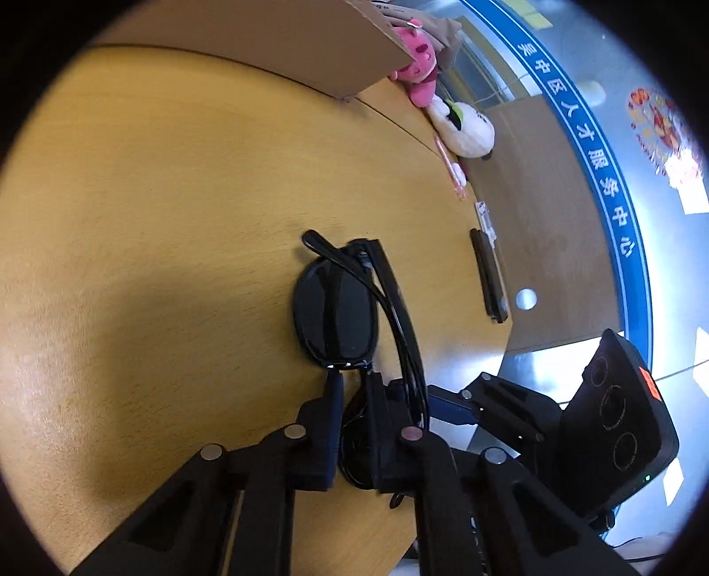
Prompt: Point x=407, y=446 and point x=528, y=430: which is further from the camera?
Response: point x=528, y=430

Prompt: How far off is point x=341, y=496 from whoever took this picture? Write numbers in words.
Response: five inches

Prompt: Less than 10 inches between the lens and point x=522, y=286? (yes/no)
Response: no

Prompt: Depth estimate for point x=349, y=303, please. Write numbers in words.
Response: six inches

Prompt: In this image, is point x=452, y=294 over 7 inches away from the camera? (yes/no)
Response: yes

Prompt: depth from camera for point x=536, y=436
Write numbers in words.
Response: five inches

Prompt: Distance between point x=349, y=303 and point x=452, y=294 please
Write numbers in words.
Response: seven inches

